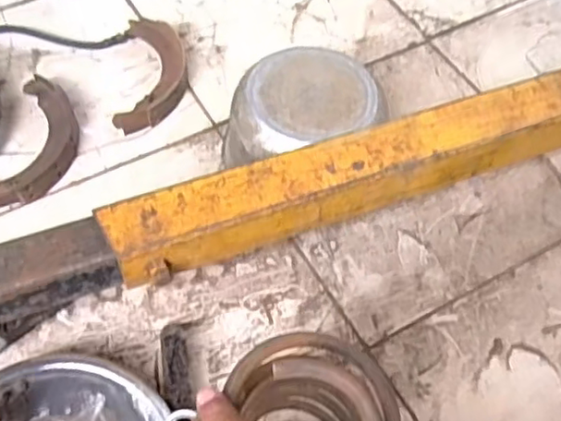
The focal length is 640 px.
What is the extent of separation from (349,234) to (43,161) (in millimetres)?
435

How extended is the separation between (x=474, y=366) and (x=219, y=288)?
32.9 centimetres

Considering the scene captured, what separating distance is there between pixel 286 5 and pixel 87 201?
1.635ft

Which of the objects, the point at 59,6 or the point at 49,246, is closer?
the point at 49,246

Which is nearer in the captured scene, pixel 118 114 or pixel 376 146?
pixel 376 146

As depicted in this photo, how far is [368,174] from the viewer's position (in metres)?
0.722

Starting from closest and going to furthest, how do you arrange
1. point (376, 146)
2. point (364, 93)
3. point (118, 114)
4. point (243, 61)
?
1. point (376, 146)
2. point (364, 93)
3. point (118, 114)
4. point (243, 61)

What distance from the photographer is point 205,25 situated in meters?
1.069

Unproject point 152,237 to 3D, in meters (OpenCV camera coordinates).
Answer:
(-0.134, 0.029, 0.660)

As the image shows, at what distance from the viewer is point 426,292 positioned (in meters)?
0.831

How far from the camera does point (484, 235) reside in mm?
885

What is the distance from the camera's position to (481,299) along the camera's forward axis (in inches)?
32.71

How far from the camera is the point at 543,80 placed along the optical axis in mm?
812

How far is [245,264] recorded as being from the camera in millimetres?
837

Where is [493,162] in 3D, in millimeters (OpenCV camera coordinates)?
(260, -58, 793)

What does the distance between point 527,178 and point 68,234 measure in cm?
64.3

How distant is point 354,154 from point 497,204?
0.290 meters

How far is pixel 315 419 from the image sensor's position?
28.08 inches

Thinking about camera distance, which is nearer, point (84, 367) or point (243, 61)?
point (84, 367)

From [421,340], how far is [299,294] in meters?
0.162

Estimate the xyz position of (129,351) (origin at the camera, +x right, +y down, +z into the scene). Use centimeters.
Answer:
(-18.3, 17.1, 76.2)

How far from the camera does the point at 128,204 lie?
68.3 centimetres

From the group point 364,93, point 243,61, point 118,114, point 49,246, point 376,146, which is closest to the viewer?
point 49,246
